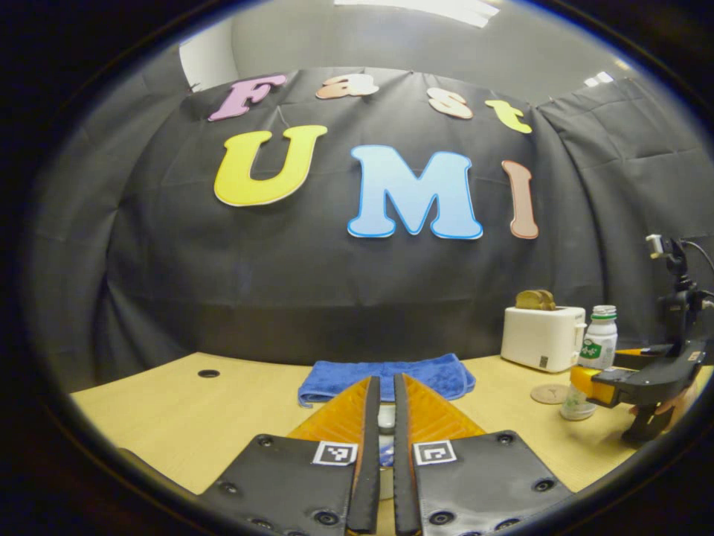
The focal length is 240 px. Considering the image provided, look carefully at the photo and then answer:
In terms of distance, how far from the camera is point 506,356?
1.695ft

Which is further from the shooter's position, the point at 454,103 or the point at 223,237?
the point at 454,103

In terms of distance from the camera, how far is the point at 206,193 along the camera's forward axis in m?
0.57

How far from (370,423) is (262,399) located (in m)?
0.41

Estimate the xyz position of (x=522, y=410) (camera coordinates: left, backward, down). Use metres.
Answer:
(-0.271, -0.257, 0.275)

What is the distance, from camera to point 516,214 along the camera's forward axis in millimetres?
610

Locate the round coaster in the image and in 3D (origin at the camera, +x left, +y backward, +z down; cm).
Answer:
(548, 392), at (-35.9, -28.1, 27.4)

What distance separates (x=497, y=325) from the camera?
0.57 metres

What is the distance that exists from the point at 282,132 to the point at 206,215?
1.215 feet

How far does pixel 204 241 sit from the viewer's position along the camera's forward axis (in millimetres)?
559

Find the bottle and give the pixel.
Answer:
(595,349)

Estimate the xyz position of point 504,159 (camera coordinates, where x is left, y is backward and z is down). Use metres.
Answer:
(-0.502, -0.631, -0.437)

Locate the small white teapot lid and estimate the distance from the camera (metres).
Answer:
(387, 418), 0.079 metres

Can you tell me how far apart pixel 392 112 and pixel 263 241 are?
0.64m

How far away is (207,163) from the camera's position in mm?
581

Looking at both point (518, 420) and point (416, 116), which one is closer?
point (518, 420)

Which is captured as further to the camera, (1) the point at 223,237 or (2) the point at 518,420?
(1) the point at 223,237

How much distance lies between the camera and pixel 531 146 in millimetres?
650

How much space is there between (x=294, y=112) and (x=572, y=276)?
1.15 meters

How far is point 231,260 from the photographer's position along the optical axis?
0.56 m
